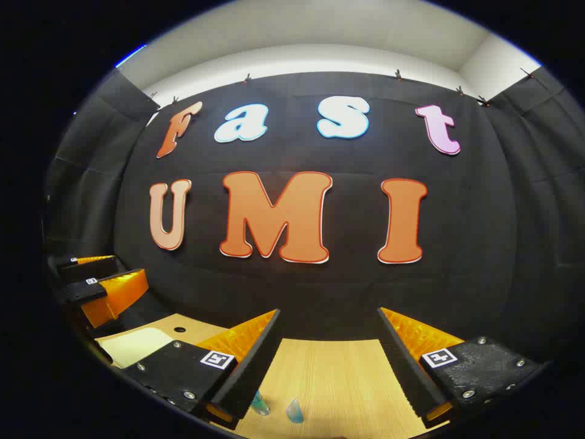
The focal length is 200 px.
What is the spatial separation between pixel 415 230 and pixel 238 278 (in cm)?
60.8

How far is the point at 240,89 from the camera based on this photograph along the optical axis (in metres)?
0.708

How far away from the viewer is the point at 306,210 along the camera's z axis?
57.7 centimetres

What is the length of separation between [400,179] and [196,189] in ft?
2.339

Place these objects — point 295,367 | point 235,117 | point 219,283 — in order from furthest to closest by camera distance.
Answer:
point 235,117, point 219,283, point 295,367

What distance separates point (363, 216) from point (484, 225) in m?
0.505

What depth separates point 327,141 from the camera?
23.37 inches

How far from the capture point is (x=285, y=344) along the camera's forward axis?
1.895 ft

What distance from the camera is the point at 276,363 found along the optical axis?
456 mm

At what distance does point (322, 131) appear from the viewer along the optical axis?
603mm

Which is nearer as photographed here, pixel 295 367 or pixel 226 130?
pixel 295 367

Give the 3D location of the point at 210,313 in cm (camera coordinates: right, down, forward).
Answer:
(-34.3, 40.7, 64.2)

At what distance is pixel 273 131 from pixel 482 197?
0.844 meters

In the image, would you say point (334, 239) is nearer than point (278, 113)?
Yes

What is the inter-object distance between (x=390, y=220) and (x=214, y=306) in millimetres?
714

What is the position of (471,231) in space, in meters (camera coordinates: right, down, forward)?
(0.629, 0.046, 0.475)

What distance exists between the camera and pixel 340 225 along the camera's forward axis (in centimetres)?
56.1

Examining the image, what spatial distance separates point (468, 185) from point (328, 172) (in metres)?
0.531

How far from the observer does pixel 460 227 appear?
1.595 ft

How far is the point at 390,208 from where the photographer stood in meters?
0.539

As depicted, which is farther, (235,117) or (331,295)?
(235,117)

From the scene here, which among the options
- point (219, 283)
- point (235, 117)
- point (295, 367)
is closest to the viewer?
point (295, 367)

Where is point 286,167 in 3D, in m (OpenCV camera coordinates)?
(-0.023, -0.190, 0.609)
